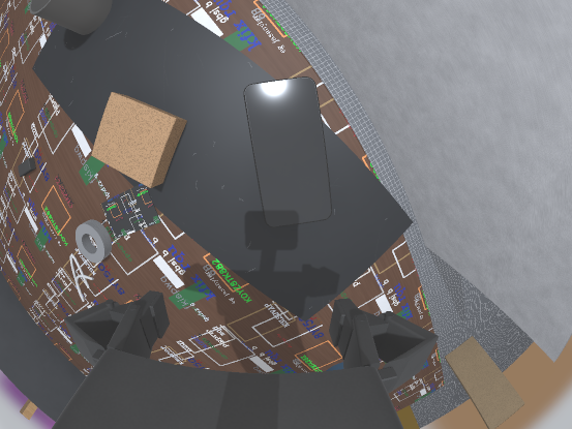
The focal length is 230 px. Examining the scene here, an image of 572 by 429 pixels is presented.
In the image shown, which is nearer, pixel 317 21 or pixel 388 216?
pixel 388 216

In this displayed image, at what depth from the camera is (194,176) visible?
0.25 metres

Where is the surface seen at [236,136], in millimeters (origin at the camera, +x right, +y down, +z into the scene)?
(-53, -83, 238)

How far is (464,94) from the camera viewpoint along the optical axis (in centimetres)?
33.0

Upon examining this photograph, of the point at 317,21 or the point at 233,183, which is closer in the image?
the point at 233,183

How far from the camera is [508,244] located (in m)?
0.41

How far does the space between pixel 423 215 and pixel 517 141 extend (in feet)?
2.19

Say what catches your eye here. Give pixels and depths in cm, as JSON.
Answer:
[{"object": "block", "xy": [27, 166], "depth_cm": 20.7}, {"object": "card", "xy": [130, 211], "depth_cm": 25.5}, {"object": "box", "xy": [138, 139], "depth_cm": 20.0}]

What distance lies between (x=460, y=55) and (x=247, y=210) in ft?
1.51

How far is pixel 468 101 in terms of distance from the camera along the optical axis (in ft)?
1.10

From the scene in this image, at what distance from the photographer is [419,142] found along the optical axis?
618mm

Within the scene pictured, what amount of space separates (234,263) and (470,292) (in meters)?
1.67

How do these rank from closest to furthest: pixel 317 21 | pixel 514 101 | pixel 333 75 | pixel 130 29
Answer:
pixel 130 29
pixel 514 101
pixel 317 21
pixel 333 75

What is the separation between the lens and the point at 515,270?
0.40 meters

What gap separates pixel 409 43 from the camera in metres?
0.37

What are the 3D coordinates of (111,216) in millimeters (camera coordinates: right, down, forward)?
(-235, 6, 256)

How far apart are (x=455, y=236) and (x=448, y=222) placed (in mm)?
57

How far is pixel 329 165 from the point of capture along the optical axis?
254mm
